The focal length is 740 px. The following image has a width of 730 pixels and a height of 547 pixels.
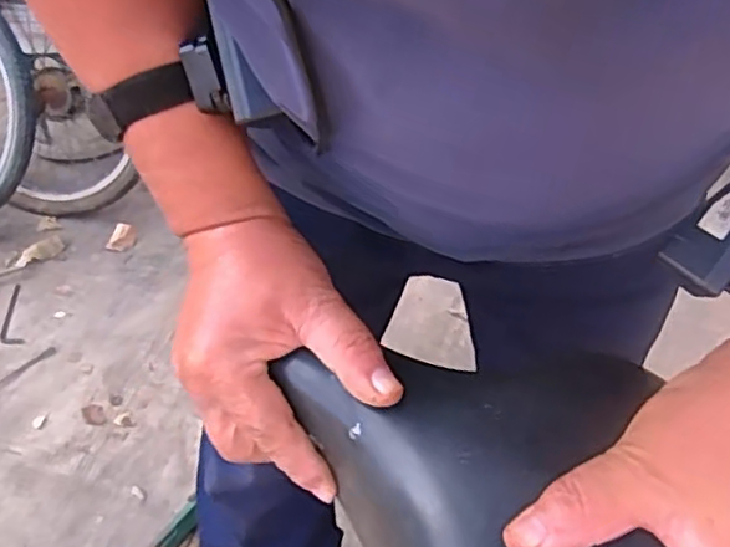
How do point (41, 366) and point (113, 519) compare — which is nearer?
point (113, 519)

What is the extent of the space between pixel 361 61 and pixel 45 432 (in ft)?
3.560

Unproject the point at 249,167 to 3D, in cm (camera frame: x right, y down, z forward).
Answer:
(-5.7, -5.4, 36.7)

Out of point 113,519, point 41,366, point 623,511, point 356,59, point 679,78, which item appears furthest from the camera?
point 41,366

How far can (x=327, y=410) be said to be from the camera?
14.08 inches

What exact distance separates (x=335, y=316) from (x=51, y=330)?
1.099m

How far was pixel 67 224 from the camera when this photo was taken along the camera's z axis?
1.498m

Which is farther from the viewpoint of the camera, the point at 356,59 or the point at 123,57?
the point at 123,57

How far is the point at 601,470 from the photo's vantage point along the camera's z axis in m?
0.295

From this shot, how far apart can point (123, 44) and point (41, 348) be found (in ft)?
3.449

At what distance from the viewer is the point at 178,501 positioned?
110.7cm

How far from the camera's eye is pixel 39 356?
1262 millimetres

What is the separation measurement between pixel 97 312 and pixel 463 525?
1135 mm

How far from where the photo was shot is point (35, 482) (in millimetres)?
1123

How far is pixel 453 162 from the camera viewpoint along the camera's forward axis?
0.933ft

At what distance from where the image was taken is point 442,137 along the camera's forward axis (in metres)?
0.269

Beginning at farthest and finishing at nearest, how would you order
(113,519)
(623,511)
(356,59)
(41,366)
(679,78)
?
1. (41,366)
2. (113,519)
3. (623,511)
4. (356,59)
5. (679,78)

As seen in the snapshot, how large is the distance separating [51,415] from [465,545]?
1036mm

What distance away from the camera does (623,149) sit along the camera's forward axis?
238 mm

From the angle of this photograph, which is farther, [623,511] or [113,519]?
[113,519]

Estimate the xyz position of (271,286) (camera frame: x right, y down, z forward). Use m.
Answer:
(-0.044, 0.004, 0.357)

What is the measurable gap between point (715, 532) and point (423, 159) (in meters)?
0.172

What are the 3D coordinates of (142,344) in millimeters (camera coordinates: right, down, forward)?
(-371, 111, 1289)
